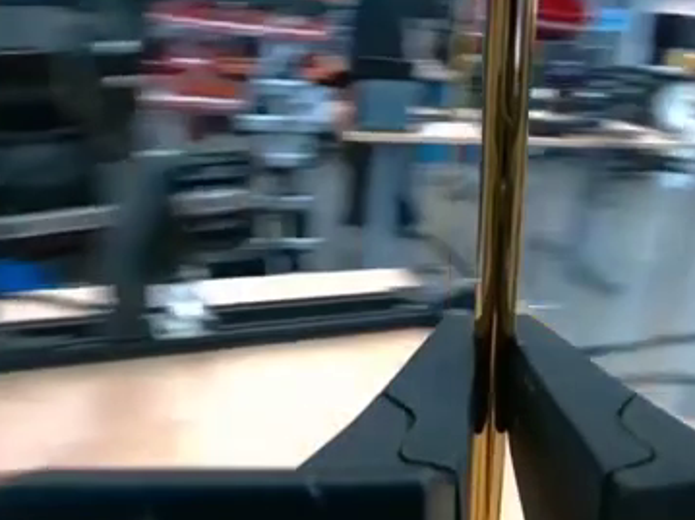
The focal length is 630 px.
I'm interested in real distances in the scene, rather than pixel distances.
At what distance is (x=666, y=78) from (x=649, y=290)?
8.308 ft

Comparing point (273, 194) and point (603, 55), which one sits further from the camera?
point (603, 55)

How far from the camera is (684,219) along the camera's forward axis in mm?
4082

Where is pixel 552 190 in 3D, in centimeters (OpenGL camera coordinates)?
(152.6, 51.6, -448.0)

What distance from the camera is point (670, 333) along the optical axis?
8.608 ft

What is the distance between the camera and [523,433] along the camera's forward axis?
3.33 inches

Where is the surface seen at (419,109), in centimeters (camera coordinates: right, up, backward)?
(31.1, 64.4, -262.8)

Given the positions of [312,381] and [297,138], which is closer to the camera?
[312,381]

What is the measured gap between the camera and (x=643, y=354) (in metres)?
2.466

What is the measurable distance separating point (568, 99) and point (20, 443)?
2.801 m

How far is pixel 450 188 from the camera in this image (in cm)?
431.9

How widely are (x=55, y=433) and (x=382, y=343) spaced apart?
13.92 inches

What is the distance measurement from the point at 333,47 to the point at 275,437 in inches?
75.79

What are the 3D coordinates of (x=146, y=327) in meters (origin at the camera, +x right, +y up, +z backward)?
(-0.222, -0.075, -0.737)

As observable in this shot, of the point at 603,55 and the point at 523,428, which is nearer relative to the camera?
the point at 523,428

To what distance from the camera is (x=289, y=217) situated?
244.4cm

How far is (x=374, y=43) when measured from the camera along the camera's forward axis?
249.2 centimetres

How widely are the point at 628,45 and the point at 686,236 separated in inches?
71.24

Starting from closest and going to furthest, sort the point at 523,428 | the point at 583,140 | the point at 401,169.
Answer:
the point at 523,428, the point at 583,140, the point at 401,169

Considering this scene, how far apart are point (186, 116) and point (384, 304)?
1603mm

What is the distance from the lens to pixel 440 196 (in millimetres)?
4204

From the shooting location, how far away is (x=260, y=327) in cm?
75.9

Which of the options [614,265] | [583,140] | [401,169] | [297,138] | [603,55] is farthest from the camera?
[603,55]
